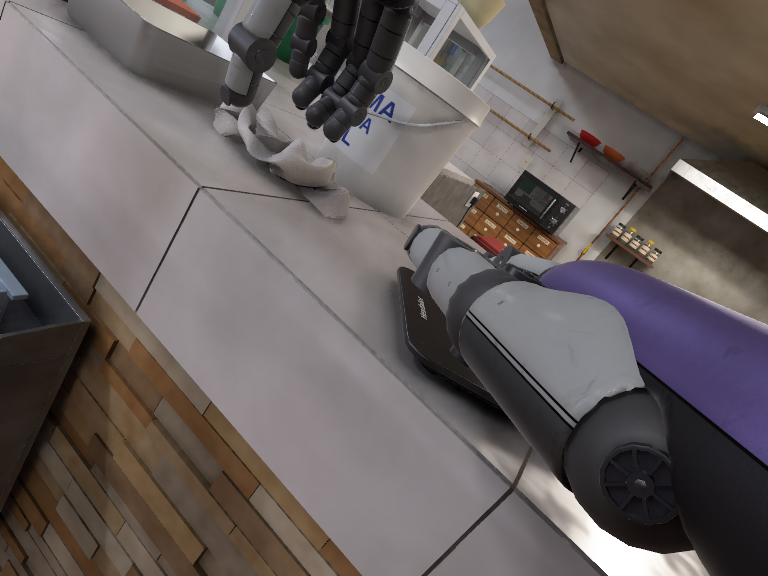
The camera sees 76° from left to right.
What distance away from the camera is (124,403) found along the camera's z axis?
665mm

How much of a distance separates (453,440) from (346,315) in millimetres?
119

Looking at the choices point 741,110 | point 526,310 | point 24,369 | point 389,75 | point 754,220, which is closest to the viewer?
point 526,310

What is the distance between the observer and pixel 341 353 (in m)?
0.36

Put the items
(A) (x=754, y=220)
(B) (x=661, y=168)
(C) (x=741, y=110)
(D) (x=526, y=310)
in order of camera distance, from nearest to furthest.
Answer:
(D) (x=526, y=310)
(C) (x=741, y=110)
(A) (x=754, y=220)
(B) (x=661, y=168)

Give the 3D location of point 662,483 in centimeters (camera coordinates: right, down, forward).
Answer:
(5.9, 4.1, 10.4)

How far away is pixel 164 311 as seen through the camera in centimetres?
43.9

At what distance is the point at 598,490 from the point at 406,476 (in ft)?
0.82

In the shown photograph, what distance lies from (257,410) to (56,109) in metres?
0.36

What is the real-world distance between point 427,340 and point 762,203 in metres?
3.49

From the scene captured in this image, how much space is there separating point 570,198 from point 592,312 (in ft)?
14.06

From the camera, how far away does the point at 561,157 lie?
13.451 feet

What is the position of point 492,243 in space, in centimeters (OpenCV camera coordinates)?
(48.5, -19.9, 220.6)

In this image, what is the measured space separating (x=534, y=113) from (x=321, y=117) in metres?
4.07

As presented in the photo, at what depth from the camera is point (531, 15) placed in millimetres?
4122

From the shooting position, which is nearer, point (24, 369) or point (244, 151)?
point (244, 151)

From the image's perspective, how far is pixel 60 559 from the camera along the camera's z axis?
2.494ft

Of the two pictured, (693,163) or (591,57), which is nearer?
(693,163)

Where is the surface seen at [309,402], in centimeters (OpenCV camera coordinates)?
(-5.7, 8.8, 37.8)

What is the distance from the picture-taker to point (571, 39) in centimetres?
338.6

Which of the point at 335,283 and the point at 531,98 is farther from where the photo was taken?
the point at 531,98

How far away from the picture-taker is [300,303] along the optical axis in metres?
0.37

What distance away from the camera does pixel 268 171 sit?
0.55 metres
